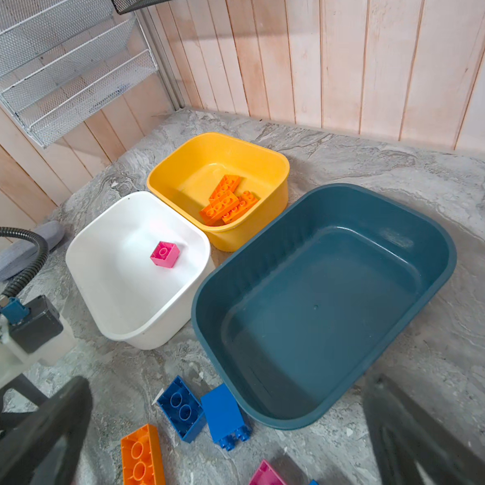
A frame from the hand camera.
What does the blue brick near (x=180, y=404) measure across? ~3.4 centimeters
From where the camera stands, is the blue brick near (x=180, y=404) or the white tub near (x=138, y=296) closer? The blue brick
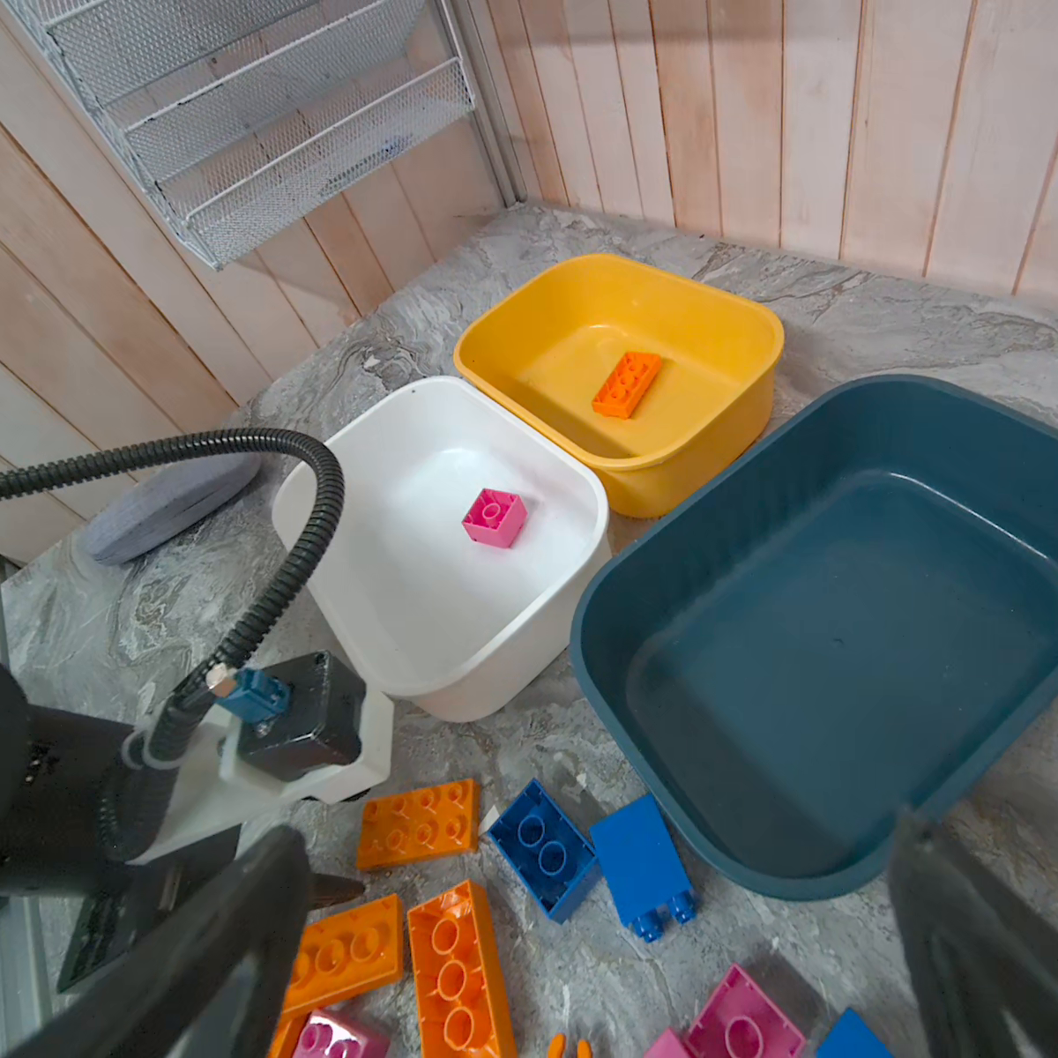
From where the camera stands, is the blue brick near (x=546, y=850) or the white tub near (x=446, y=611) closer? The blue brick
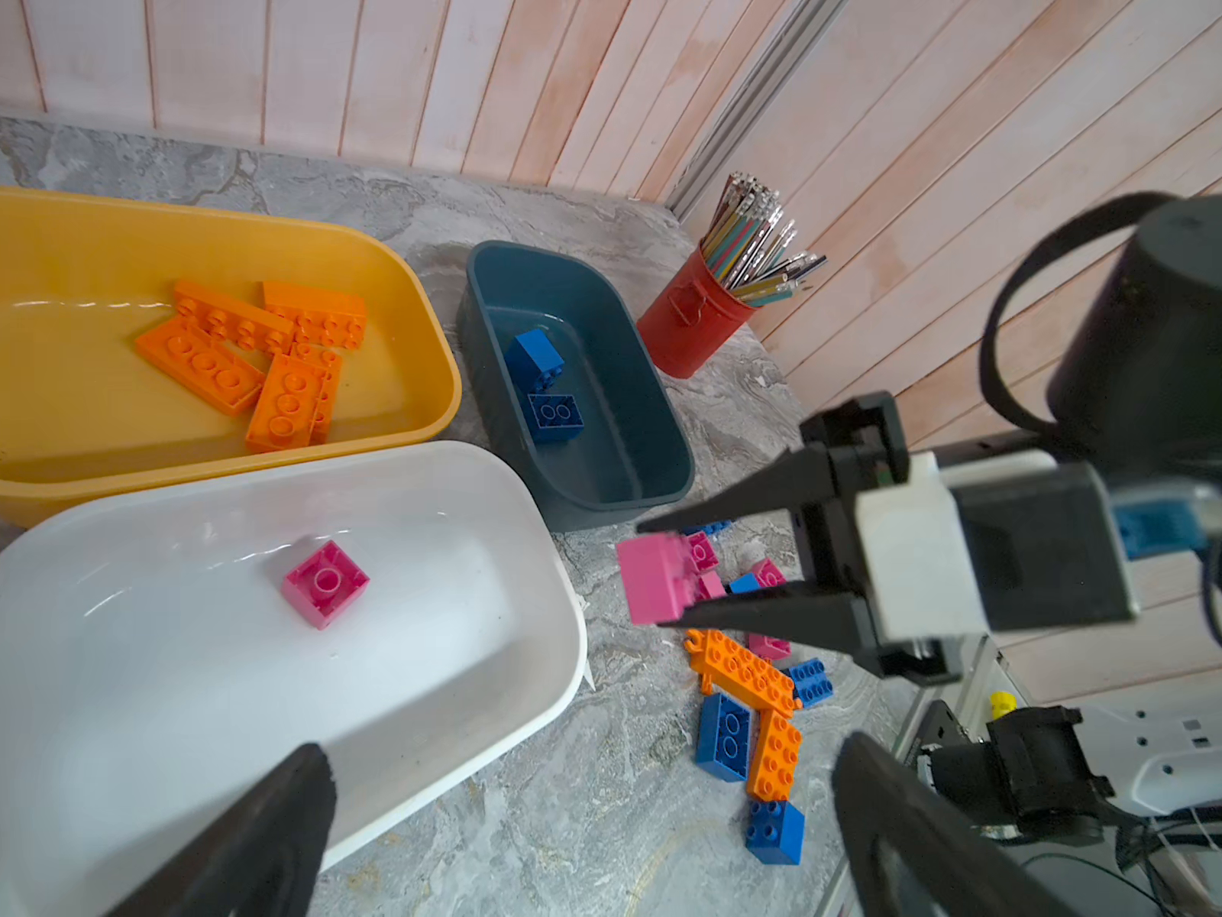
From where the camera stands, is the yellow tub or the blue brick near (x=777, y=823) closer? The yellow tub
